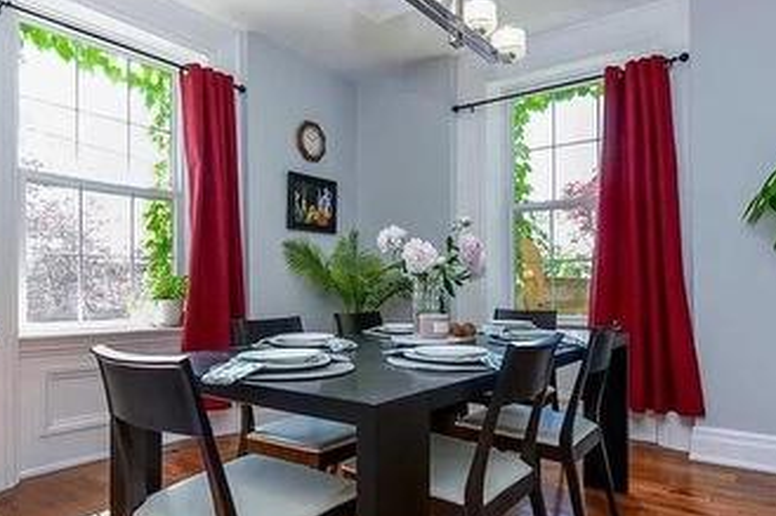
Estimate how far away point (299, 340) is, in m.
1.953
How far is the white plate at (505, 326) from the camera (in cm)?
254.5
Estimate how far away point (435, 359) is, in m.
1.588
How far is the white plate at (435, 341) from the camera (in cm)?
203.7
